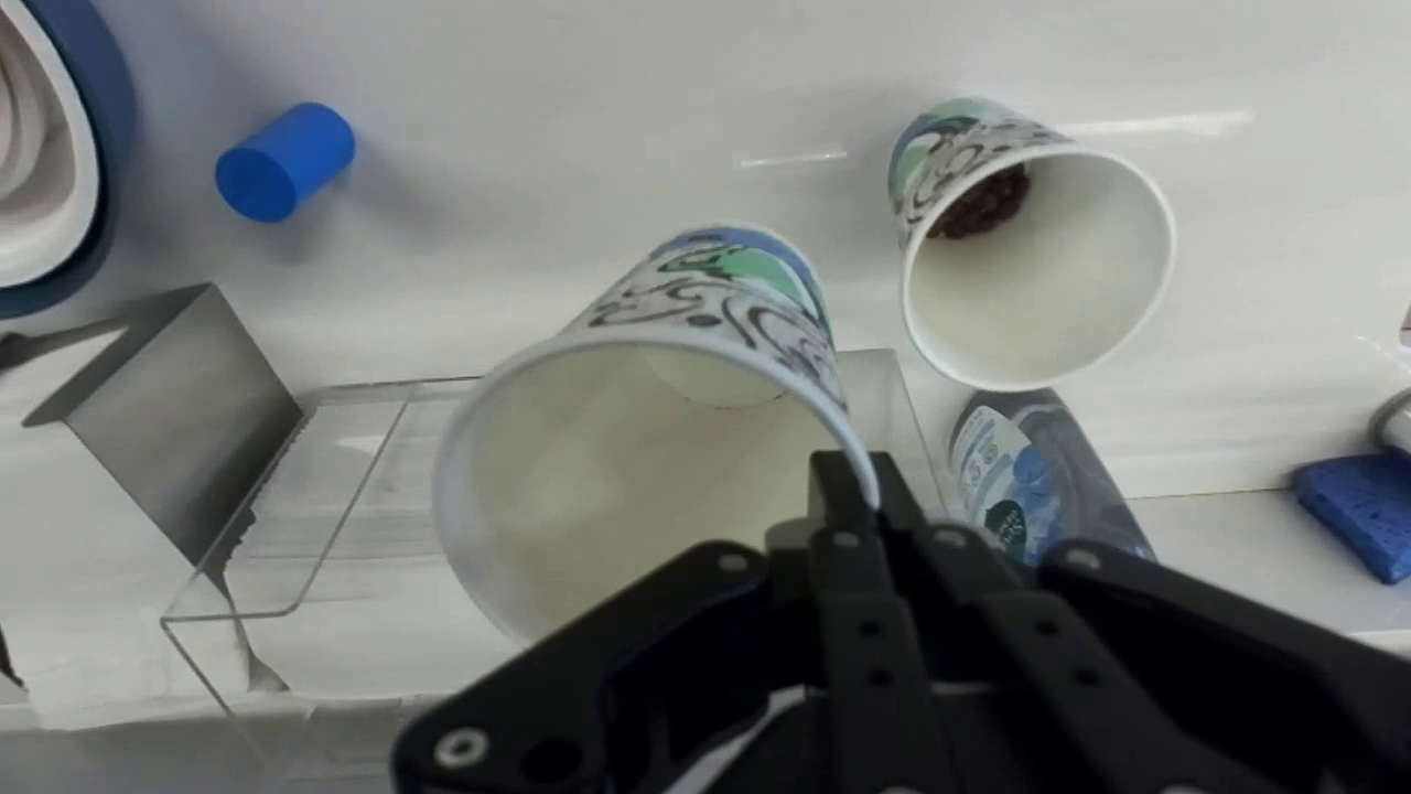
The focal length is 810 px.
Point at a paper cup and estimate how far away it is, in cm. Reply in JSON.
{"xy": [1031, 296], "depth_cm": 31.8}
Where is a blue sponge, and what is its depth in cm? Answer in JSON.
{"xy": [1354, 489], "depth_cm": 42.9}
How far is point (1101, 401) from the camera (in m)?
0.430
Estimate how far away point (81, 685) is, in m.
0.396
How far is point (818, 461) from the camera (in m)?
0.160
